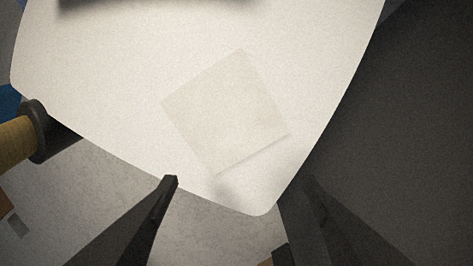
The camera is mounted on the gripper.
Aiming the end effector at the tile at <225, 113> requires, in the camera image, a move up.
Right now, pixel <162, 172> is 4.0 in from the gripper tips.
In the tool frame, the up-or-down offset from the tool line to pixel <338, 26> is 4.5 in up.
